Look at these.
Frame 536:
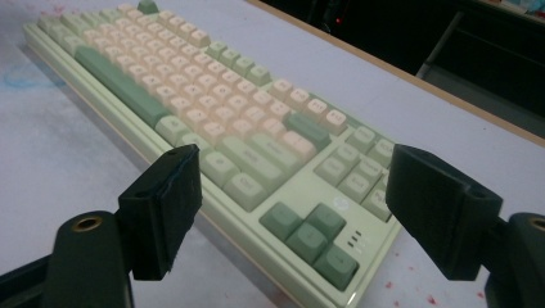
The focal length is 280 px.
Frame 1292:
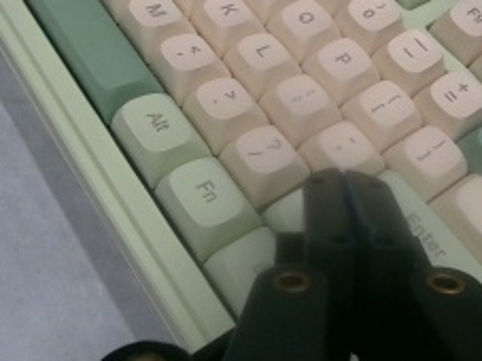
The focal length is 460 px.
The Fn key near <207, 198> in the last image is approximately 1.7 centimeters in width.
